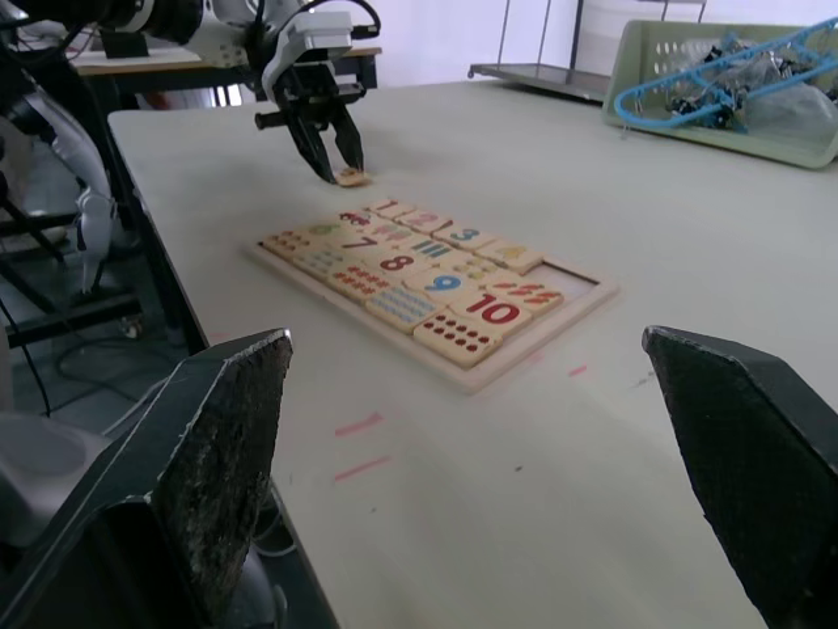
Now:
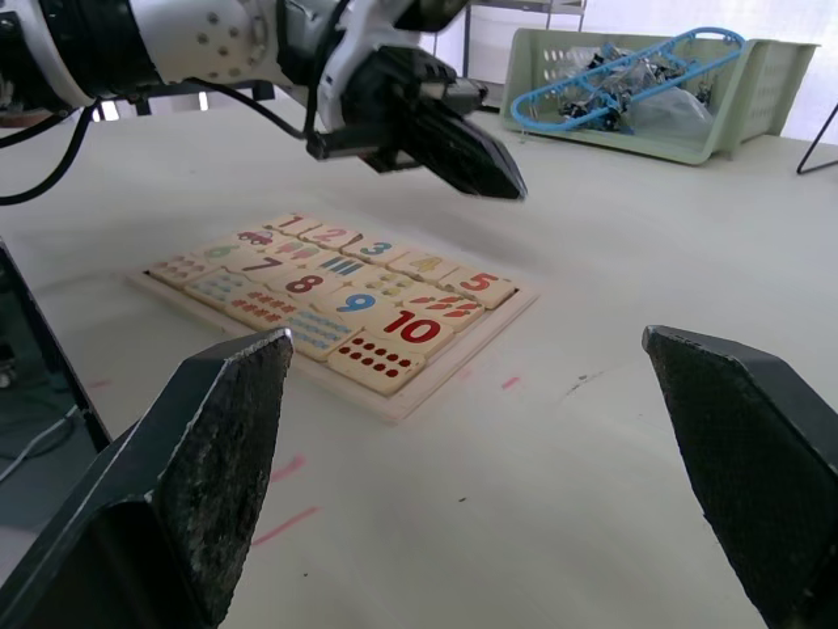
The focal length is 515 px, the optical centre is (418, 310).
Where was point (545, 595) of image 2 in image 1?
[587, 555]
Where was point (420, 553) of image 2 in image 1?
[478, 505]
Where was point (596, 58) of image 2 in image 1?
[714, 51]
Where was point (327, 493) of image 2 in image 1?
[402, 445]
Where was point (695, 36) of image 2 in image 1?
[834, 25]
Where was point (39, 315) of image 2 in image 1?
[174, 273]
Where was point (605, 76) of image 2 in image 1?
[721, 70]
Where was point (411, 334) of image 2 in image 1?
[491, 316]
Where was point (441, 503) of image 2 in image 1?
[502, 466]
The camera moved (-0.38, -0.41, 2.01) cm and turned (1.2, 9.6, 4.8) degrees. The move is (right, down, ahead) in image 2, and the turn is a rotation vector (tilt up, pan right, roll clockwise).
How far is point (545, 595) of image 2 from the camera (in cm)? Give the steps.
In image 1: (587, 555)
Lens distortion: small
With the camera's turn undone = (587, 555) rotated by (-1.2, -9.6, -4.8) degrees = (516, 547)
Shift in y = 547 - 595 = -48 px
Pixels from centre = 547 - 310 = 237 px
Depth = (focal length * move down - pixels from centre * move ahead) / shift = (515 * (-0.41) - 237 * 2.01) / (-48) = (-211.15 - 476.37) / (-48) = -687.52 / (-48) = 14.3 cm
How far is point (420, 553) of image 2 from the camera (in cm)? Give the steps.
In image 1: (478, 505)
Lens distortion: small
With the camera's turn undone = (478, 505) rotated by (-1.2, -9.6, -4.8) degrees = (408, 514)
Shift in y = 514 - 553 = -39 px
Pixels from centre = 514 - 310 = 204 px
Depth = (focal length * move down - pixels from centre * move ahead) / shift = (515 * (-0.41) - 204 * 2.01) / (-39) = (-211.15 - 410.04) / (-39) = -621.19 / (-39) = 15.9 cm
